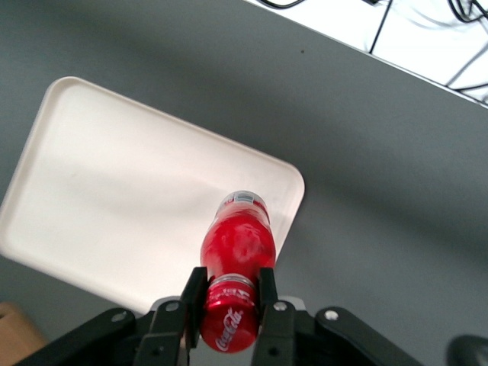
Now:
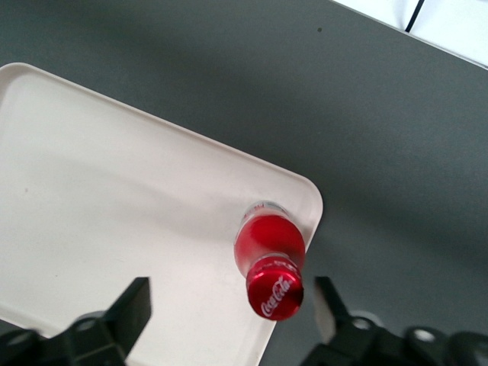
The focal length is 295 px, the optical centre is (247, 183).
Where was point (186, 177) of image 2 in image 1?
[199, 165]
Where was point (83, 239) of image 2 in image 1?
[118, 213]
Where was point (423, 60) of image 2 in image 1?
[382, 75]
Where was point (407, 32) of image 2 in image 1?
[370, 54]
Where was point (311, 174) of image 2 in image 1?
[296, 162]
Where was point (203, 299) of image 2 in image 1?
hidden
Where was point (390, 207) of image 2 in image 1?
[357, 189]
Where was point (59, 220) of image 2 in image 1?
[100, 198]
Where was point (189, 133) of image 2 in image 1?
[201, 130]
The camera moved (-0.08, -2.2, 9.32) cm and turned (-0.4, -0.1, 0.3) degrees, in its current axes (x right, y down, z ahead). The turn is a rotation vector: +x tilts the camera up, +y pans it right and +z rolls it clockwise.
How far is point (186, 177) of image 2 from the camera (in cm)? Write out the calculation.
Same point in image 1: (199, 165)
Lens distortion: small
With the camera's turn undone = (199, 165) rotated by (0.4, 0.1, -0.3) degrees = (199, 163)
Shift in y = 163 - 177 = -14 px
Pixels from centre = 163 - 183 = -20 px
Depth = (focal length · move down - pixels from centre · move ahead) / shift = (295 · (-2.2) - (-20) · 9.32) / (-14) = (-649 - (-186.4)) / (-14) = -462.6 / (-14) = 33.0 cm
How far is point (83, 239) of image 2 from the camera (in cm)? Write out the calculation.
Same point in image 1: (118, 213)
Lens distortion: small
With the camera's turn undone = (118, 213) rotated by (0.4, 0.1, -0.3) degrees = (119, 212)
Shift in x = 119 - 83 = 36 px
Pixels from centre = 119 - 247 = -128 px
Depth = (focal length · move right - pixels from centre · move ahead) / shift = (295 · (-0.08) - (-128) · 9.32) / 36 = (-23.6 - (-1192.96)) / 36 = 1169.36 / 36 = 32.5 cm
